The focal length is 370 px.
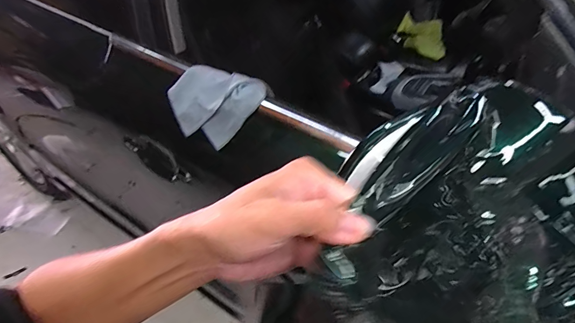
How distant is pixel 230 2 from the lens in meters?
1.220

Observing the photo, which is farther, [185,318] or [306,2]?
[306,2]

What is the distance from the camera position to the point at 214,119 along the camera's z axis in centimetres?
66.3

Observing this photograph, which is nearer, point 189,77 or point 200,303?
point 189,77

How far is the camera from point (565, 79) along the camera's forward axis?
0.419 metres

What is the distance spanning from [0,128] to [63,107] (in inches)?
10.99

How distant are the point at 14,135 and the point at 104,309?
1.858 meters

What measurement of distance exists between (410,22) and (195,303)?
1663 mm

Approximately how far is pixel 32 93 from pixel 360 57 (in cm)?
147.3

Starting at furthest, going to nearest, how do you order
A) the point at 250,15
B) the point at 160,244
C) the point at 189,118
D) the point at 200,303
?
the point at 200,303 → the point at 250,15 → the point at 189,118 → the point at 160,244

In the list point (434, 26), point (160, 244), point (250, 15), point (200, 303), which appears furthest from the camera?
point (434, 26)

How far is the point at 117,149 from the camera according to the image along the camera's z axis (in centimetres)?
188.4

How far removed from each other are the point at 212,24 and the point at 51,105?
1.013 metres

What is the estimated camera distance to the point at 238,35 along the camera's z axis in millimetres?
1279

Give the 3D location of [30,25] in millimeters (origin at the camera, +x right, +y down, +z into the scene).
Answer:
(-789, -417, 1102)

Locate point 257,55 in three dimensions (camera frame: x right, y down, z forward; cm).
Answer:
(-11.3, -39.1, 135.9)

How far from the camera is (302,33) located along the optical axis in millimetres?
1438

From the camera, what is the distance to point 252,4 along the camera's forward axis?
1268mm

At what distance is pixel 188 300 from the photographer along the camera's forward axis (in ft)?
4.662

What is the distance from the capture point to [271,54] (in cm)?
139.7

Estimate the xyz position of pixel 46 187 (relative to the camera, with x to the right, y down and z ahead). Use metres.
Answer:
(-1.231, 0.133, 1.838)

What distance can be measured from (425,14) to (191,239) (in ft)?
7.055

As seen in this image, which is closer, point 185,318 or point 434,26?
point 185,318
